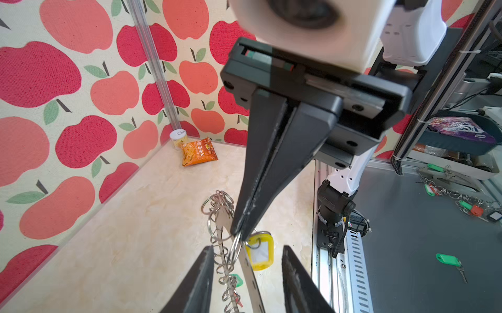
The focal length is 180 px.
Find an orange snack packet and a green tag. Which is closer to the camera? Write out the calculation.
Orange snack packet: at (199, 152), depth ≈ 75.3 cm
Green tag: at (450, 260), depth ≈ 44.3 cm
Comparison: 44.3 < 75.3
Answer: green tag
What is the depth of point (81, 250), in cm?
51.5
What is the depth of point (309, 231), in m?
0.521
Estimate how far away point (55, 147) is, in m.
0.515
